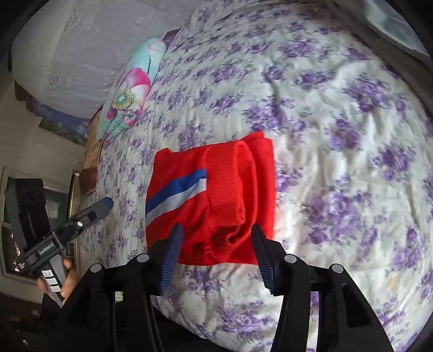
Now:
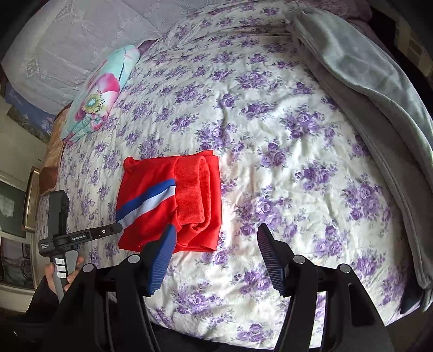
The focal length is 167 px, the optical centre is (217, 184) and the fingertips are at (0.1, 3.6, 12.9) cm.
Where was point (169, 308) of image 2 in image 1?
[211, 324]
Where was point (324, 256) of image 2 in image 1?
[401, 269]
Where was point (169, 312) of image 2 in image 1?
[211, 328]
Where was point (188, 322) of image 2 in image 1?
[233, 340]
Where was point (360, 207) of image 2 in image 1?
out of view
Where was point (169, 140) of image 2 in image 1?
[211, 125]
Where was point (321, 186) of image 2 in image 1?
[402, 175]
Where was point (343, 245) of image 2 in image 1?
[421, 254]
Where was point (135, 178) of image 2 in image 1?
[164, 172]
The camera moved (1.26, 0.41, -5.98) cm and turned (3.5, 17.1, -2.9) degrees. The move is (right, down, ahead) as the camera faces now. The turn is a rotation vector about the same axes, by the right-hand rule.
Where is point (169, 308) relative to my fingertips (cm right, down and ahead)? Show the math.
Match in image 1: (211, 324)
Lens distortion: too large to triangulate
Depth ≈ 20.9 cm
Right of the camera ≈ -7.9 cm
Down from the camera ≈ 20.2 cm
Offset = (right, down, depth) - fingertips = (-7.9, 20.2, 20.9) - (0.1, 3.6, 12.9) = (-8.0, 16.6, 8.0) cm
Between the fingers? no
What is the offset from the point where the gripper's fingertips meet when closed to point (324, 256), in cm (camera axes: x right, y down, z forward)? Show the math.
Match in image 1: (401, 269)
Lens distortion: too large to triangulate
Depth ≈ 16.8 cm
Right of the camera ≈ 13.7 cm
Down from the camera ≈ 9.3 cm
Offset = (right, down, depth) - fingertips = (13.7, 9.3, 16.8) - (0.1, 3.6, 12.9) = (13.6, 5.7, 3.9) cm
Between the fingers? no
